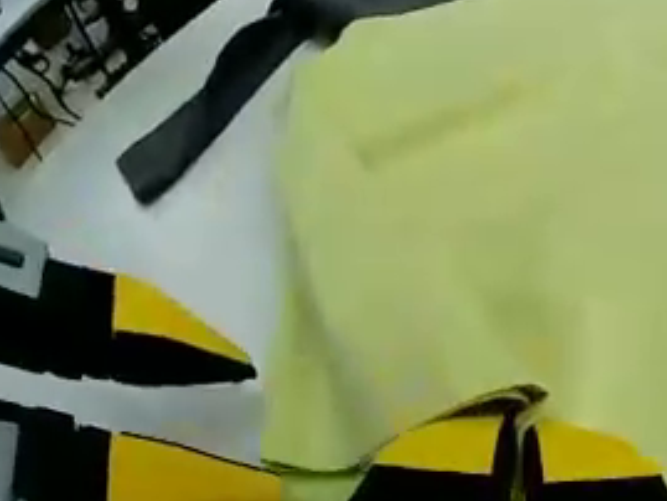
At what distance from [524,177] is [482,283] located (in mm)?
46

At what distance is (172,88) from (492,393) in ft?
1.212

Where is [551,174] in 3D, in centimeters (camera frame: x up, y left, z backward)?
(2.6, -7.5, -16.9)

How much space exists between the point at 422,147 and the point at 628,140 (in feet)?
0.271

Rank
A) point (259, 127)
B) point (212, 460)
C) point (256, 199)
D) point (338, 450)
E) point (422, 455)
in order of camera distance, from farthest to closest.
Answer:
1. point (259, 127)
2. point (256, 199)
3. point (338, 450)
4. point (212, 460)
5. point (422, 455)

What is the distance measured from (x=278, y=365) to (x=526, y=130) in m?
0.127

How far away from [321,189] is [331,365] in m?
0.072

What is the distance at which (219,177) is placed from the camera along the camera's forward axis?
273 millimetres

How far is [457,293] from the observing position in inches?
5.92

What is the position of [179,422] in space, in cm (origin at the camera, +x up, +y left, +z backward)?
(-6.2, 6.0, -18.1)

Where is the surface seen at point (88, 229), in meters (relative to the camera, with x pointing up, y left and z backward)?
(0.008, 0.160, -0.310)

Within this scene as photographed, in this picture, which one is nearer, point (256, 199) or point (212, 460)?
point (212, 460)

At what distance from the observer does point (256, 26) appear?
1.104ft

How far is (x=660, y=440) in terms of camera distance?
10.2cm

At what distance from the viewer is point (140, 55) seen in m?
0.739

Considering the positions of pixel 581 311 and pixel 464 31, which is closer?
pixel 581 311

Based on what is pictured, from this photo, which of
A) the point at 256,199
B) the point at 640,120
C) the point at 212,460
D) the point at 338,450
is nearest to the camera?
the point at 212,460

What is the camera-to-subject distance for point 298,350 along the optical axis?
0.170 meters

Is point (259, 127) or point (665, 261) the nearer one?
point (665, 261)

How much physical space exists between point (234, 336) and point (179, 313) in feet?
0.147

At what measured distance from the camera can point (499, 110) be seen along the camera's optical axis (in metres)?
0.203

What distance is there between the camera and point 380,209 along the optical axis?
0.188 m

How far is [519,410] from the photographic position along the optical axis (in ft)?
0.367
